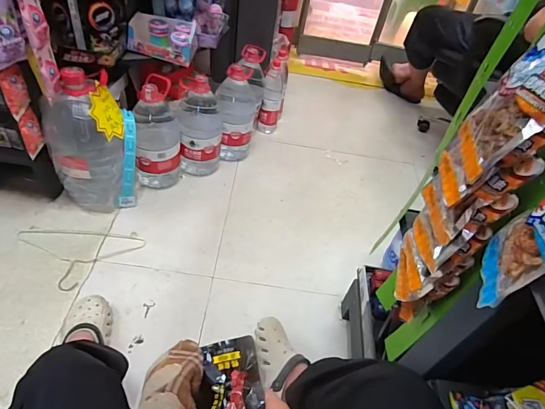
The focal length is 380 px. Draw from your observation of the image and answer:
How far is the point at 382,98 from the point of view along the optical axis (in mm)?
2209

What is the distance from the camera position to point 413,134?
1946 mm

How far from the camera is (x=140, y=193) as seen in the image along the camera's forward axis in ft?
4.600

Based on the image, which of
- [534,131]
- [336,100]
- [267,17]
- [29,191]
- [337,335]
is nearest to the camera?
[534,131]

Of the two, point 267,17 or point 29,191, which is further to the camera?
point 267,17

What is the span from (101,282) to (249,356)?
806 mm

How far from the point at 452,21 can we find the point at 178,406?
1.881 metres

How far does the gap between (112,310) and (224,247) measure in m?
0.404

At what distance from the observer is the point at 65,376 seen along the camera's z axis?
456mm

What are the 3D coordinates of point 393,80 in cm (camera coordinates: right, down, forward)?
(72.1, -72.8, 233.6)

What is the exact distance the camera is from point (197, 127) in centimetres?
146.0

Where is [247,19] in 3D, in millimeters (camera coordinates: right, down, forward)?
(-100, -724, 1561)

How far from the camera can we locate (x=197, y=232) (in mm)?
1309

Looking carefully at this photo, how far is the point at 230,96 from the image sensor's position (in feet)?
4.800

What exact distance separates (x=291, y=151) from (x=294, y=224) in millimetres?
437

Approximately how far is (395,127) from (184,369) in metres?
1.827

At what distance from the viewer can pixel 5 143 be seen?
1.231 meters

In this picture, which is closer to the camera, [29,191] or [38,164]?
[38,164]

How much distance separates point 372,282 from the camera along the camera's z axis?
1018 millimetres

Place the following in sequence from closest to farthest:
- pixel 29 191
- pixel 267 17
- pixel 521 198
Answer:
pixel 521 198
pixel 29 191
pixel 267 17

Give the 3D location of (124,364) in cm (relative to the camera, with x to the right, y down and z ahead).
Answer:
(-31.7, 34.2, 76.9)

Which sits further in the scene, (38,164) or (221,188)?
(221,188)

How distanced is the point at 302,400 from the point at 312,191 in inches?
36.18
